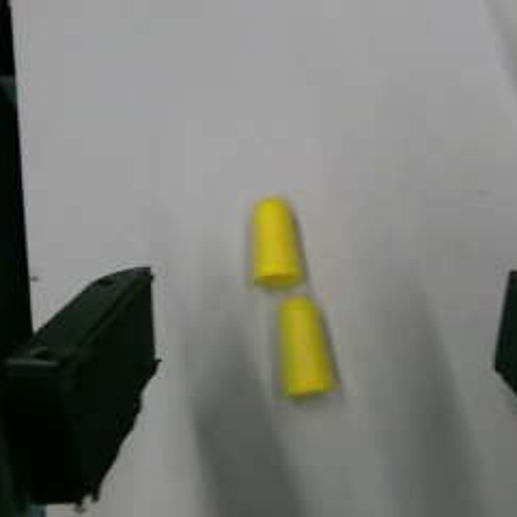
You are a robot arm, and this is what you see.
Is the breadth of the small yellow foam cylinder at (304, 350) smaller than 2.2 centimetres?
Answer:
Yes
